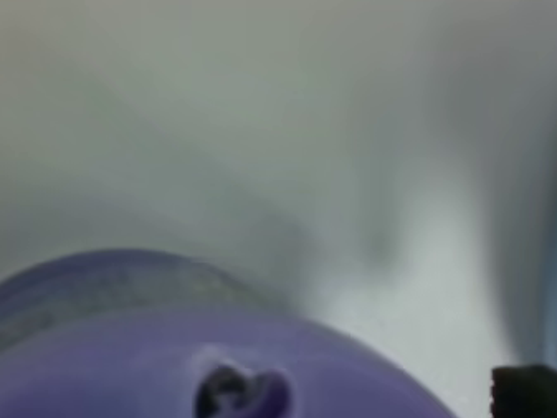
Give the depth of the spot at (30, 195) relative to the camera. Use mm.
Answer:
130 millimetres.
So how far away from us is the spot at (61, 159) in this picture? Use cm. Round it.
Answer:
13 centimetres.
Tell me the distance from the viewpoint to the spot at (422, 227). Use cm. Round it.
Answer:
15 centimetres.
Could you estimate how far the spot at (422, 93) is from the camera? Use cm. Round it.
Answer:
14 centimetres.
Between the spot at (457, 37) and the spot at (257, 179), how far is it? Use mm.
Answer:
34 millimetres.
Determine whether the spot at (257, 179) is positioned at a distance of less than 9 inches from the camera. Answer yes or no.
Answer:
Yes.
